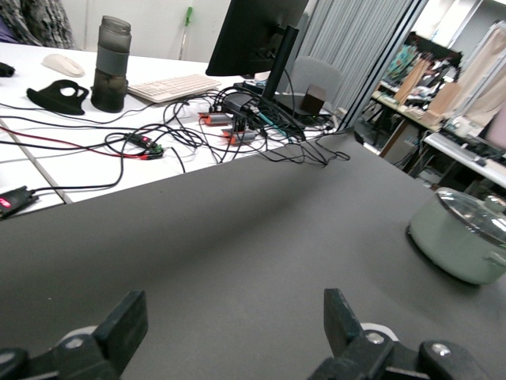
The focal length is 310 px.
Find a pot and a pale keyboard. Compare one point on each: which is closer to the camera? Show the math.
Pot: pixel (459, 229), depth ≈ 70.8 cm
Pale keyboard: pixel (169, 89), depth ≈ 99.1 cm
Comparison: 70.8 < 99.1
Answer: pot
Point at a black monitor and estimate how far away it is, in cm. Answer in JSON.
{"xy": [258, 32], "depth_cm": 90.3}
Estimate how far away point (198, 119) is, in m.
0.947
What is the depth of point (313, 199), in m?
0.809
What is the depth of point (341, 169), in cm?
104.8
